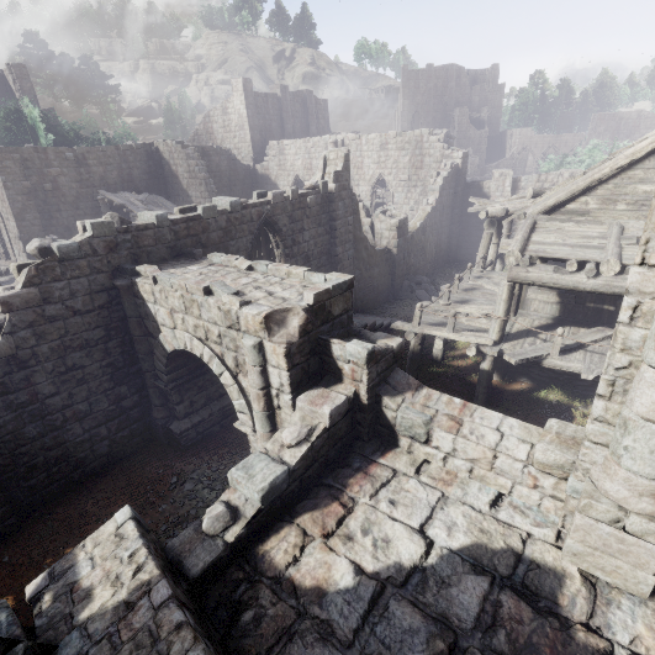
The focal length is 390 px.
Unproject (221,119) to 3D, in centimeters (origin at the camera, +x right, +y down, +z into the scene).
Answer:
(-990, -1951, 3848)

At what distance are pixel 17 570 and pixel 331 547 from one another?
6731 millimetres

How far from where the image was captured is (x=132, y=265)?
9745 mm

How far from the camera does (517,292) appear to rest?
489 inches

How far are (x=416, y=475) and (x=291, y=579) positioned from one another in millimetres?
2720

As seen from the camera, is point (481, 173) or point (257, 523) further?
point (481, 173)

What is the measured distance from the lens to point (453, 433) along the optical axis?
6599mm

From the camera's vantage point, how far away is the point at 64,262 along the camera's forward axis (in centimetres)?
895

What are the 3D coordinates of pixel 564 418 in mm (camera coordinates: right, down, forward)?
(6989, 2702, 11265)

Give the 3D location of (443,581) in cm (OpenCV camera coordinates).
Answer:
(156, 342, 509)

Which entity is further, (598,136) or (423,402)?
(598,136)

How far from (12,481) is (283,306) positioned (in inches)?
289

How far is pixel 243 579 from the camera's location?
537 centimetres

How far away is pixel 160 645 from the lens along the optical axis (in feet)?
11.9

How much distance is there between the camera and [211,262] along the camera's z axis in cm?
1048

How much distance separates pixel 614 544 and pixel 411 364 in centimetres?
855

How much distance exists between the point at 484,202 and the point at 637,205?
754cm

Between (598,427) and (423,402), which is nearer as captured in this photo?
(598,427)

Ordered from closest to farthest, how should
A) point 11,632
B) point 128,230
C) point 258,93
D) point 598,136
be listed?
point 11,632, point 128,230, point 258,93, point 598,136

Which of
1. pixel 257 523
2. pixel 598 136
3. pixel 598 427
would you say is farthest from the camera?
pixel 598 136

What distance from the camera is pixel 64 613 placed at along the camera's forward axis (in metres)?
4.36

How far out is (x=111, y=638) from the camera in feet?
12.7

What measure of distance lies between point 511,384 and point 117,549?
1229 cm
